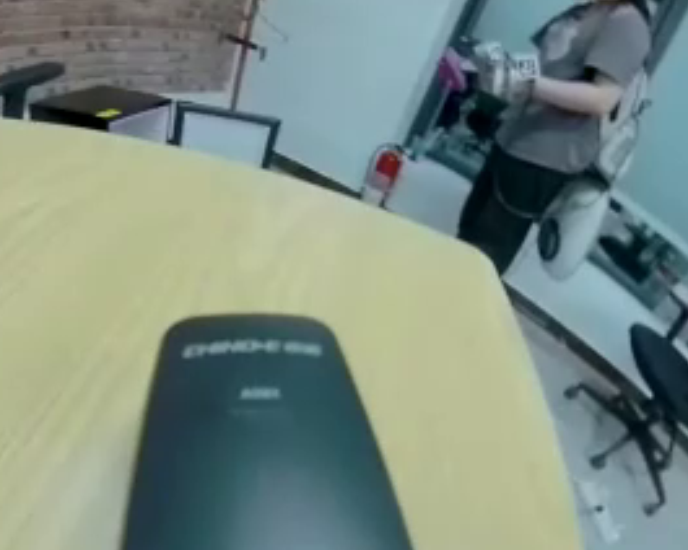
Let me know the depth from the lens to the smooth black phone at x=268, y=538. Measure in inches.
Approximately 2.7 inches.
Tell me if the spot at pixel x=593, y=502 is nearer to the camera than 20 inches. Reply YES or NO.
NO.
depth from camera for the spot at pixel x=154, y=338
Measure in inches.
Approximately 6.1 inches.
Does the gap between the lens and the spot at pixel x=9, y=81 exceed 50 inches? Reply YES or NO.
NO.
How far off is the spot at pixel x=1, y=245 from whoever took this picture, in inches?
Approximately 6.9 inches.
